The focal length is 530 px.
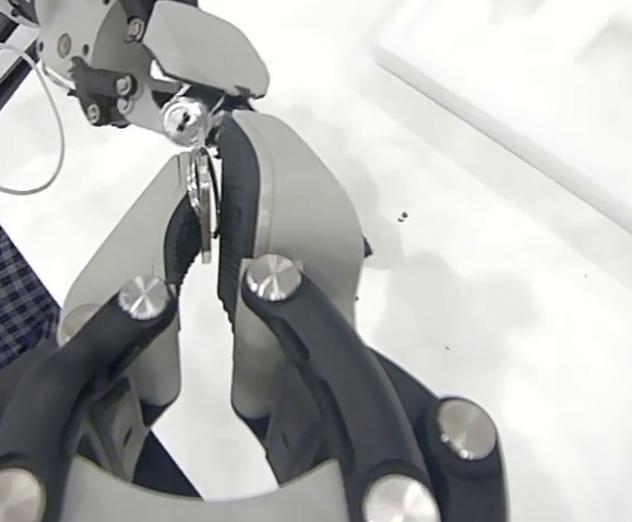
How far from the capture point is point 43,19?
0.226 metres

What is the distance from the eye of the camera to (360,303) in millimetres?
467

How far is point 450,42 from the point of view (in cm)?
42.8

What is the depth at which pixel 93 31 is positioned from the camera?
212mm

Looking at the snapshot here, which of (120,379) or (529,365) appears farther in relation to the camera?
(529,365)

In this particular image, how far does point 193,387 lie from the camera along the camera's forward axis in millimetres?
493

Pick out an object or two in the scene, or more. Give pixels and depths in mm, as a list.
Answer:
- key (200, 188): 111 mm

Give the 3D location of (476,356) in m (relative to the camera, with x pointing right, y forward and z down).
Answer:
(0.120, 0.444, 0.071)

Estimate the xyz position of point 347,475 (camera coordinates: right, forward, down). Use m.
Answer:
(0.003, 0.072, 0.026)

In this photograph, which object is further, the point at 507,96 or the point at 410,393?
the point at 507,96

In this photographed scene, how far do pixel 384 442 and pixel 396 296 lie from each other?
0.391 metres

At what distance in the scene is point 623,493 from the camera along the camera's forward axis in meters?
0.413

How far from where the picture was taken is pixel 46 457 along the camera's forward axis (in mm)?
66

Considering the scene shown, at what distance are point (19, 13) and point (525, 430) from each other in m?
0.446

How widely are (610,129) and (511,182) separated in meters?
0.080

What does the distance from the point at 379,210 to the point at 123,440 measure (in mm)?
397

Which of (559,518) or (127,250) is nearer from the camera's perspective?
(127,250)

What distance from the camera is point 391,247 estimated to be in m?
0.463
